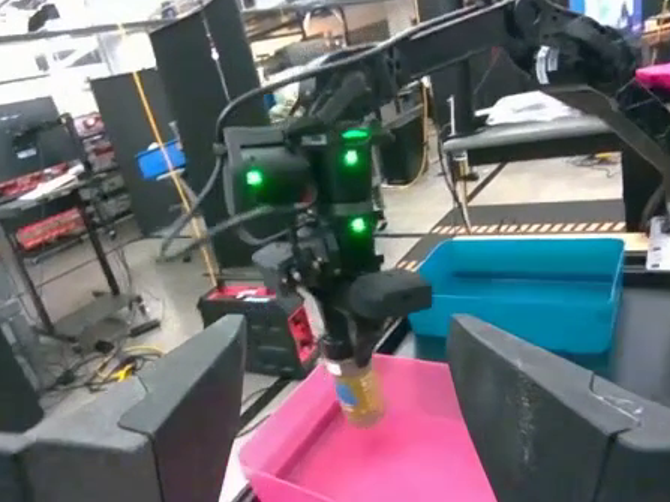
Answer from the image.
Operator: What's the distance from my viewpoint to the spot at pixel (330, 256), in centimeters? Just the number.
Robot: 41.4
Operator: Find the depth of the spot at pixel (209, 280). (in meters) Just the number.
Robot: 3.544
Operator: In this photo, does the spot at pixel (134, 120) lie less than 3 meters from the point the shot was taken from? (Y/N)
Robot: N
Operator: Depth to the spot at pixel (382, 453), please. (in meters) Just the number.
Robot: 0.485
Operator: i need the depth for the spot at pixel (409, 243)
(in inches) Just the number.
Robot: 127.7
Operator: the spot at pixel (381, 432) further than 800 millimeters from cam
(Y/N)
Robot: N
